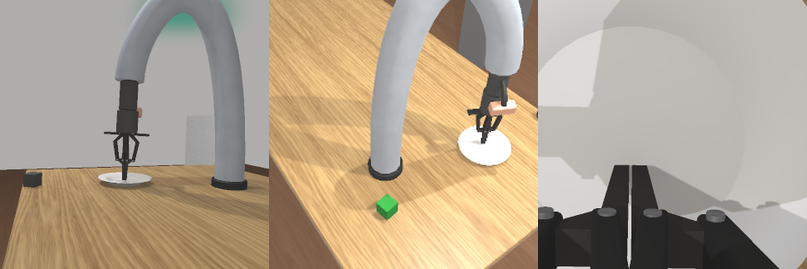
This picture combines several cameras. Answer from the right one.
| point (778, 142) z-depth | 172 millimeters |
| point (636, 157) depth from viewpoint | 177 millimeters |
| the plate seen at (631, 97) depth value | 172 millimeters |
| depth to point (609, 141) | 175 millimeters |
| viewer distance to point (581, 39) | 166 millimeters |
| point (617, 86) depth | 171 millimeters |
